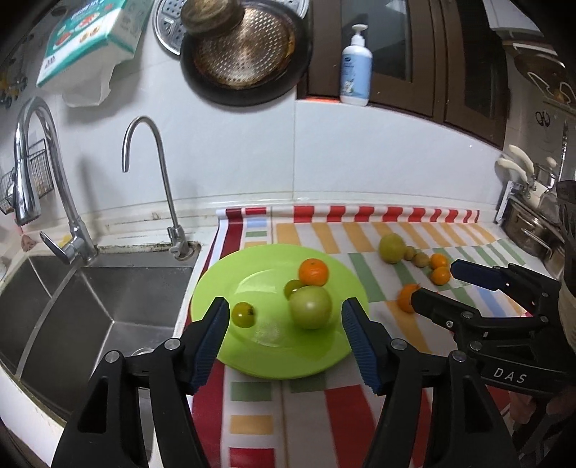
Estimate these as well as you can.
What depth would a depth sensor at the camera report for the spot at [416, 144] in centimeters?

39.1

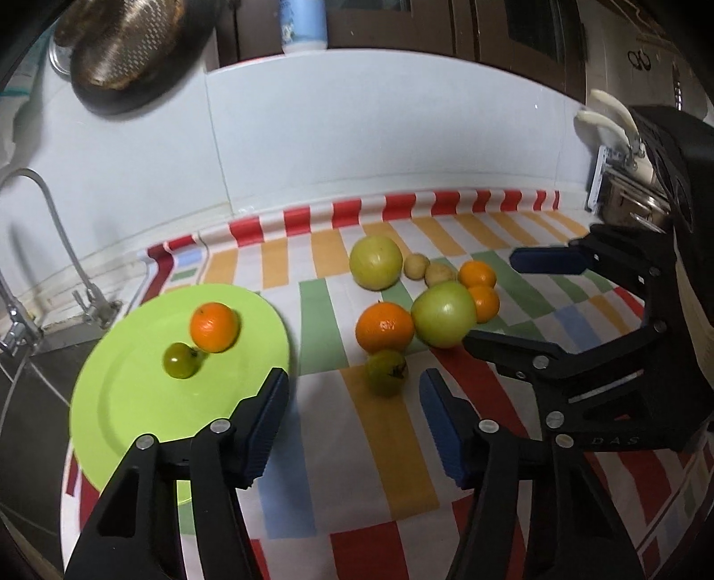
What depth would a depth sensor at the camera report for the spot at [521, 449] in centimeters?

6.5

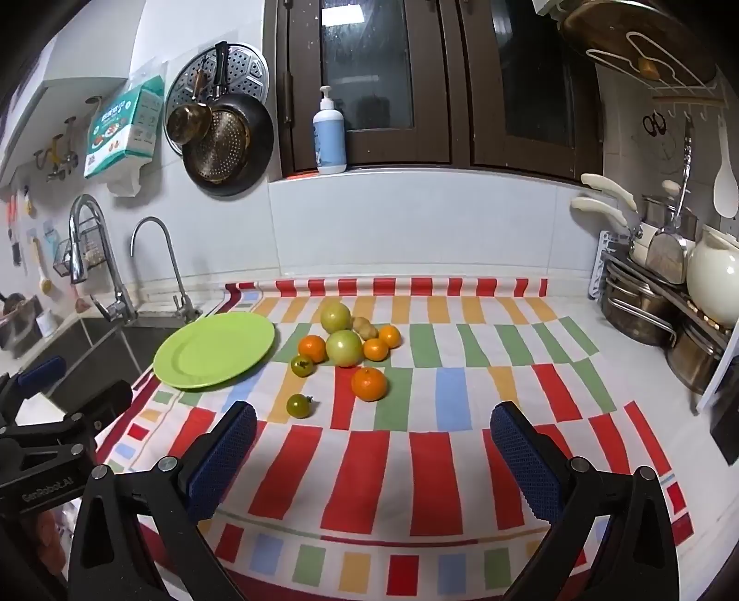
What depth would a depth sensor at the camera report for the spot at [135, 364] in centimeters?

42.7

